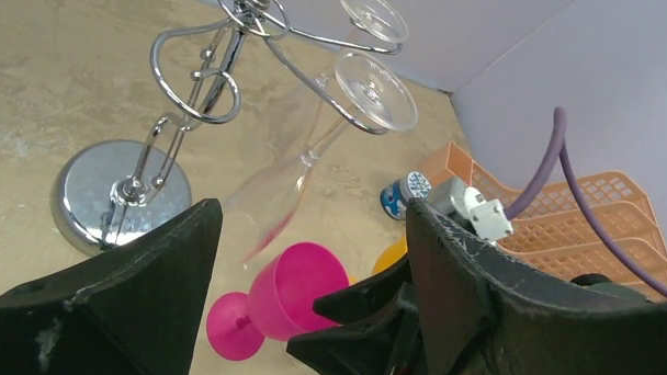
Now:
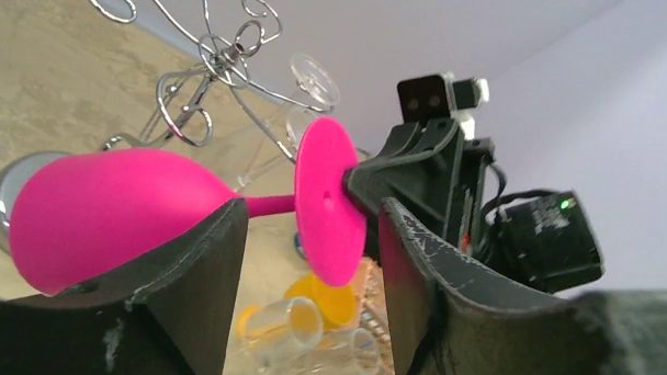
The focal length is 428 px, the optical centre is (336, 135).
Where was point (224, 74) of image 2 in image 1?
[254, 23]
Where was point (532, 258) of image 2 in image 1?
moved
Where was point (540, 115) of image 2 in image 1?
[664, 17]
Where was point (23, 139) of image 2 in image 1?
[81, 132]
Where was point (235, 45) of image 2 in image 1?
out of view
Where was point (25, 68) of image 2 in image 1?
[73, 57]
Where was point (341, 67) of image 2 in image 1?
[408, 0]
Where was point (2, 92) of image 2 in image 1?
[53, 86]
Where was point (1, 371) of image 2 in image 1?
on the gripper
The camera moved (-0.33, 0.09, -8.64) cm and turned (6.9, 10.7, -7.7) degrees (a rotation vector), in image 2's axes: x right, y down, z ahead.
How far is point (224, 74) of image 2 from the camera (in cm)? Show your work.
In image 1: (254, 23)
Lens distortion: small
Corrected for the turn = (254, 23) rotated by (-6.9, -10.7, 7.7) degrees = (184, 57)
Shift in x = 184 - 224 = -40 px
Pixels from centre = 184 - 336 = -152 px
Depth = (focal length × move right - pixels from centre × move ahead) / shift = (428 × (-0.33) - (-152) × (-8.64)) / (-40) = (-141.24 - 1313.28) / (-40) = -1454.52 / (-40) = 36.4 cm
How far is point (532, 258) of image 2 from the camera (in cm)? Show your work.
In image 1: it moved, so can't triangulate
Estimated depth ≈ 29.7 cm
